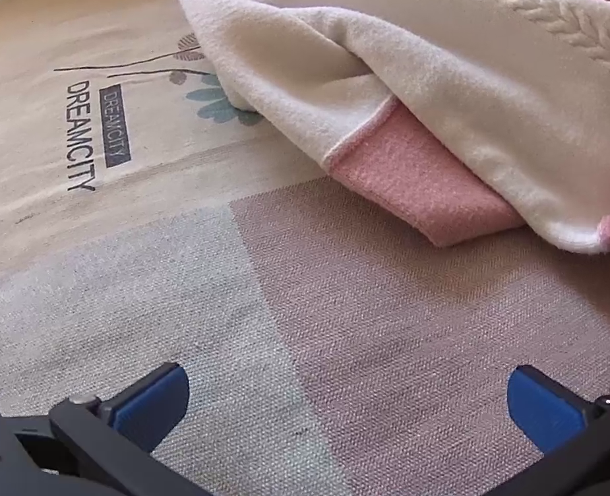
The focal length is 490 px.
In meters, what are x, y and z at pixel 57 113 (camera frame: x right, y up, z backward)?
(-0.152, 0.081, -0.264)

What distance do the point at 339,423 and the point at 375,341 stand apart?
0.034 meters

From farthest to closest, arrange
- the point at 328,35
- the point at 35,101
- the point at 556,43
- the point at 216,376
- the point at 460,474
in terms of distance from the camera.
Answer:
the point at 35,101
the point at 328,35
the point at 556,43
the point at 216,376
the point at 460,474

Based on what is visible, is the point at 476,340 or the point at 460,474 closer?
the point at 460,474

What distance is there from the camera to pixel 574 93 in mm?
193

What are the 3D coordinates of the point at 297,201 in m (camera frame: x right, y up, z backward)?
(-0.003, 0.021, -0.221)

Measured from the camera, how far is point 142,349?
0.177 meters

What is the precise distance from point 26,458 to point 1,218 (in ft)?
0.610

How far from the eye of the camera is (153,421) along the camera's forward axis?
0.381ft

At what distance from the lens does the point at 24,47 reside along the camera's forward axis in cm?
31.4

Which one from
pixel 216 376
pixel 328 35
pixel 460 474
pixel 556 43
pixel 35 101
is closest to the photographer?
pixel 460 474

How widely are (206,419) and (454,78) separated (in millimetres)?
179

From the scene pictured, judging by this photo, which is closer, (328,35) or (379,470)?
(379,470)

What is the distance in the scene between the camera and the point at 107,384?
0.553 feet

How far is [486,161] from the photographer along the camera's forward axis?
8.07 inches

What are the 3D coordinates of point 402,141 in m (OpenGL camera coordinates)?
(0.044, 0.048, -0.215)

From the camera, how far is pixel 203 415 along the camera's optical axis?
0.163 meters

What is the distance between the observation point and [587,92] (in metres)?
0.191

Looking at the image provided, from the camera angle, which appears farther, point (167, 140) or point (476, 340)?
point (167, 140)

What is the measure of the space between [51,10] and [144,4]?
3.66 inches

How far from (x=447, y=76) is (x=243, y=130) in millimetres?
107

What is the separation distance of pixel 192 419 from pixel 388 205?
11.2cm

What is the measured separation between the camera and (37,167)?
9.30 inches
